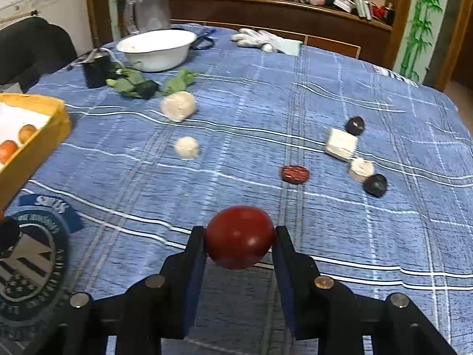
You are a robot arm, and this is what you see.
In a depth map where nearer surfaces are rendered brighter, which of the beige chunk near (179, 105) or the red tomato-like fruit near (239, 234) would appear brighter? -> the red tomato-like fruit
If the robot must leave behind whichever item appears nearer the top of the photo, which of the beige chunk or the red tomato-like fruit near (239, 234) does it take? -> the red tomato-like fruit
